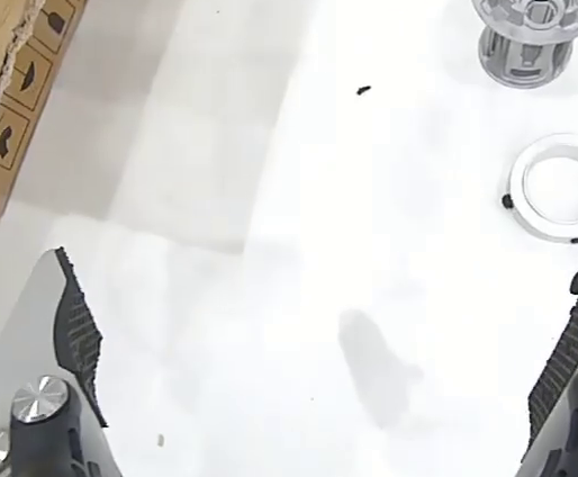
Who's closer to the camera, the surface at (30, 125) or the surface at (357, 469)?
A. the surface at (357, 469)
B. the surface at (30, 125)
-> A
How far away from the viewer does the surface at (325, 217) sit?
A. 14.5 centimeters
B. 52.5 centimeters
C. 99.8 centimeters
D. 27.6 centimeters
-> D
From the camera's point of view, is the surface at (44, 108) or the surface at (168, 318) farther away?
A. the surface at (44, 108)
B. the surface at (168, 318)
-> A
